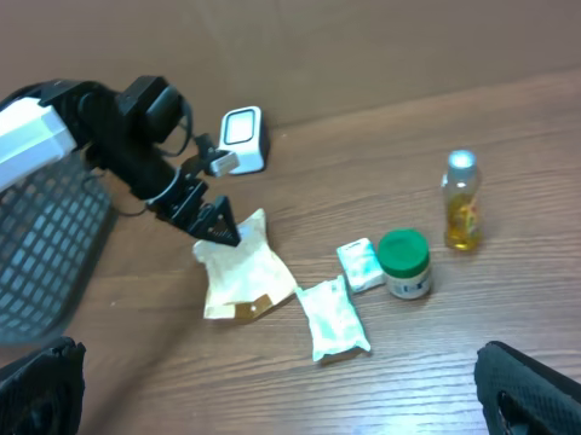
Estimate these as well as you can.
Looking through the camera, pixel (193, 250) is about 75.8 cm away.
Looking through the camera, pixel (155, 222) is about 85.2 cm away.
Looking through the camera, pixel (144, 126) is about 46.6 cm away.
Looking through the camera, pixel (303, 208) is about 73.1 cm away.
Looking through the camera, pixel (426, 278) is about 51.5 cm away.
Looking through the camera, pixel (436, 210) is about 62.9 cm away.
